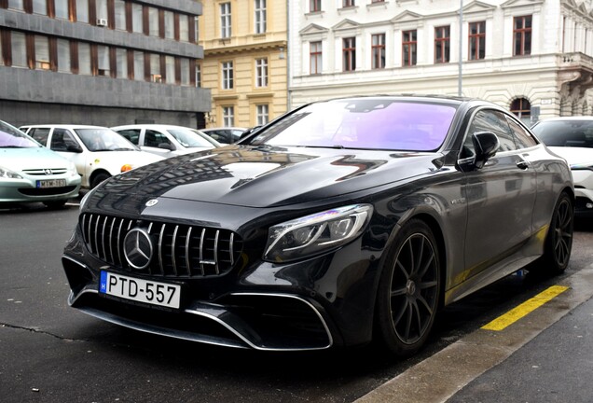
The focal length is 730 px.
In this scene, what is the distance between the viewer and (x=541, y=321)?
14.6 feet

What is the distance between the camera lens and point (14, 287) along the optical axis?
546 centimetres

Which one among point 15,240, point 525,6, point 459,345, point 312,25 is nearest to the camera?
point 459,345

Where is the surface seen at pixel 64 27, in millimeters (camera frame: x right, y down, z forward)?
(-11825, -8875, 37188)

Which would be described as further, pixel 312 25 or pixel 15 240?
pixel 312 25

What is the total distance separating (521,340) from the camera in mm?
4004

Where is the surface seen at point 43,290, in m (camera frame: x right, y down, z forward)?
(-1.86, 0.66, 5.36)

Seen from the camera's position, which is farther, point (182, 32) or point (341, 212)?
point (182, 32)

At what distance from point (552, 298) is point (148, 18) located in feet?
131

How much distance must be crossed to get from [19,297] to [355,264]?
2927 millimetres

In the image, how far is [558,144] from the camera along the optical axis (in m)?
9.93

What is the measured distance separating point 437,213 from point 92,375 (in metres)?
1.92

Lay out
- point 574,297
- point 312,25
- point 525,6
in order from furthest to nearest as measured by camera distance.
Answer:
point 312,25 → point 525,6 → point 574,297

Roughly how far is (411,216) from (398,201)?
11 centimetres

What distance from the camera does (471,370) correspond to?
3482 mm

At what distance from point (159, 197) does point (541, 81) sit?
39272 mm

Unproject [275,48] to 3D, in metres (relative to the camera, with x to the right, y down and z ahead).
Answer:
(-1.40, -10.26, 48.72)

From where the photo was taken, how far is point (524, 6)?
39.6 metres

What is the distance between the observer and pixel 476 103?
5.04 m

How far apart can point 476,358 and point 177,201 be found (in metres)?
1.69

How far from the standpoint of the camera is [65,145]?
1446 cm

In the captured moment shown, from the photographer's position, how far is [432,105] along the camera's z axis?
16.0 ft
